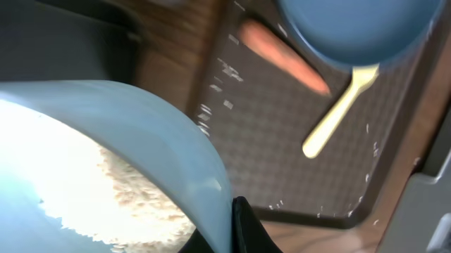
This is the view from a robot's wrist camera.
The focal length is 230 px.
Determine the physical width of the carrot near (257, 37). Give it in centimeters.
2.2 cm.
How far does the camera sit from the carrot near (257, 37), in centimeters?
22.7 cm.
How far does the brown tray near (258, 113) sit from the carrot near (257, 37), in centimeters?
8.6 cm.
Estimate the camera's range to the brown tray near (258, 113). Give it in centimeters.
27.1 cm.
